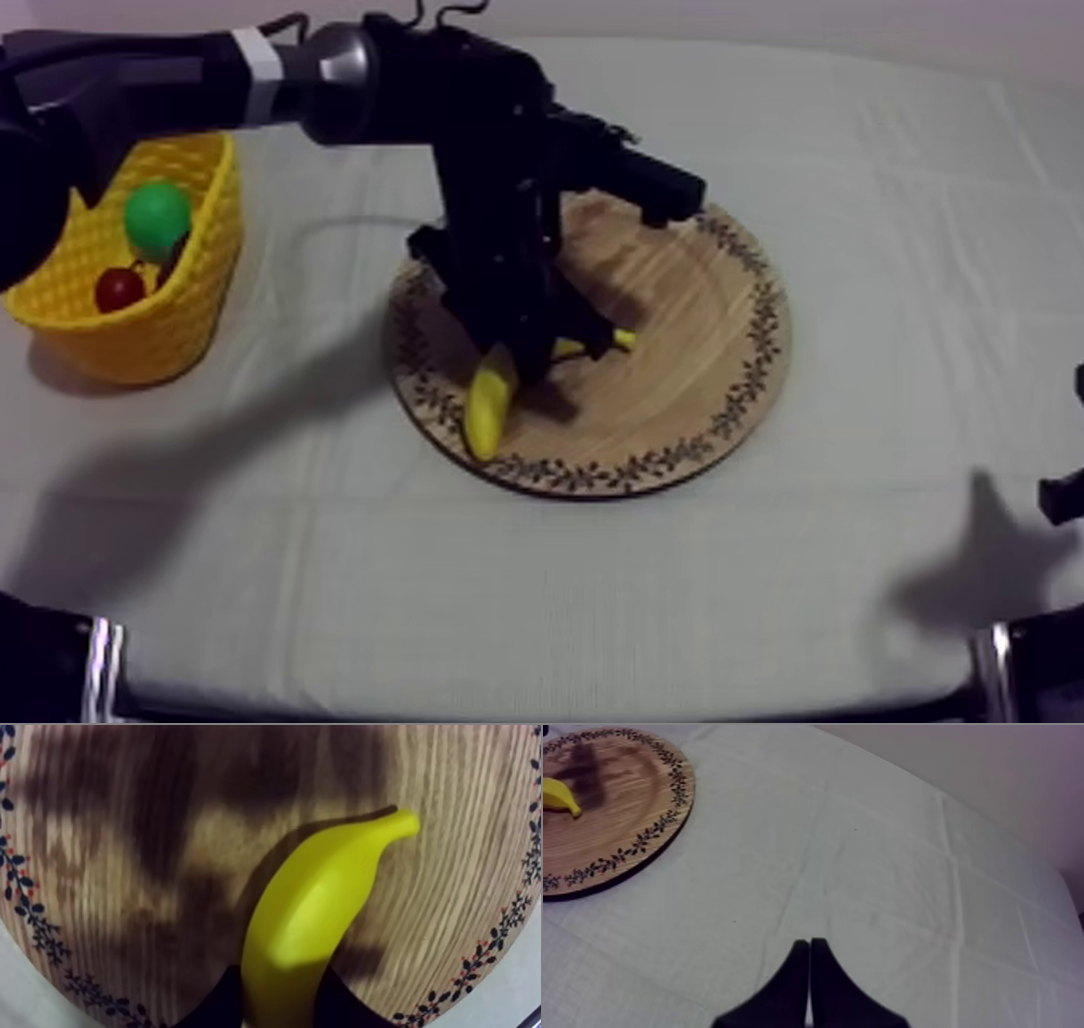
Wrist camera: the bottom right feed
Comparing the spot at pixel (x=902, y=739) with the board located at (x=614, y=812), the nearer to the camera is the board located at (x=614, y=812).
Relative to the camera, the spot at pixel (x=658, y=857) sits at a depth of 28.2 cm.
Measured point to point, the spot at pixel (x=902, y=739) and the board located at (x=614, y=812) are 50.1 cm apart.
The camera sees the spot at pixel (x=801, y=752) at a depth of 48.4 cm.
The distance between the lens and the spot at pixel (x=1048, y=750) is 50.2 cm.
